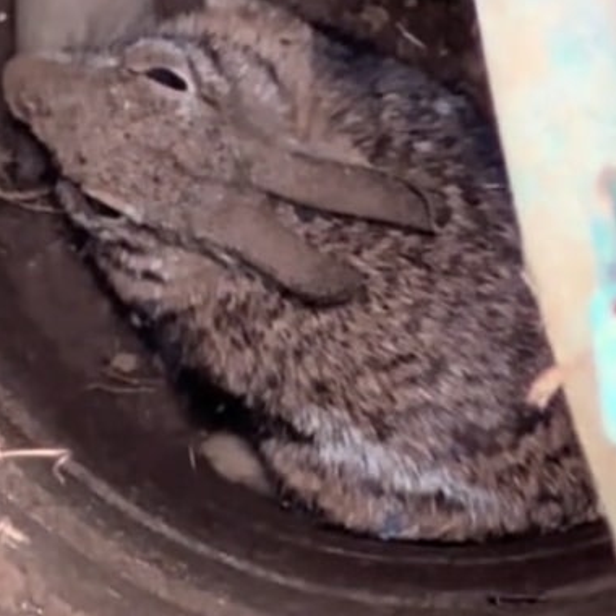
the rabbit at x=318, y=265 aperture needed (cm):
10.8
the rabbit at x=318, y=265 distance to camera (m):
0.823
